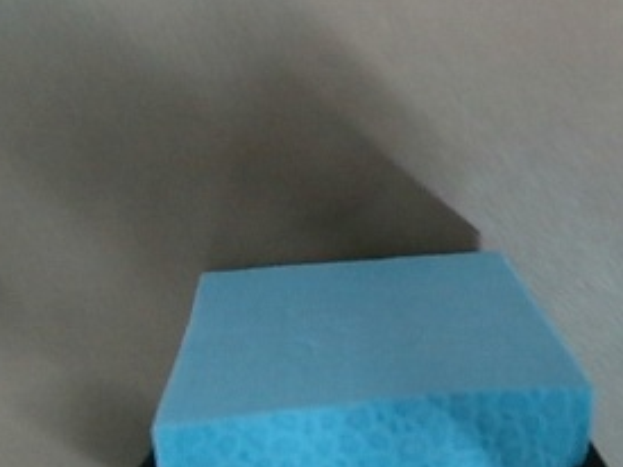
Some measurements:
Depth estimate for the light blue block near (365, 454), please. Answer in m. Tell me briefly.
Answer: 0.123 m, roughly.
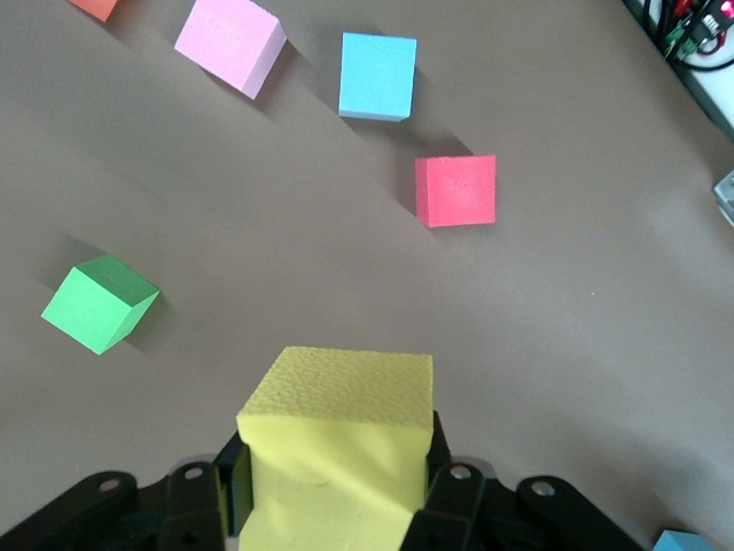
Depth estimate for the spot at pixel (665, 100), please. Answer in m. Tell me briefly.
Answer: 0.443 m, roughly.
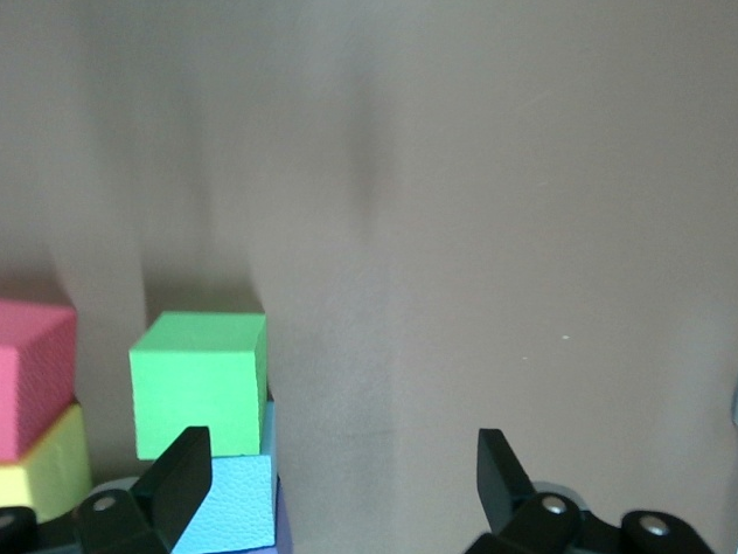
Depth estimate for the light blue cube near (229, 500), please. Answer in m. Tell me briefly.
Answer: 0.237 m, roughly.
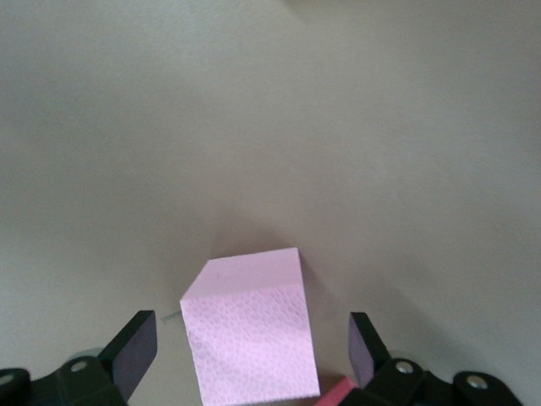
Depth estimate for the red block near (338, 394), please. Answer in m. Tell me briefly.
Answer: 0.222 m, roughly.
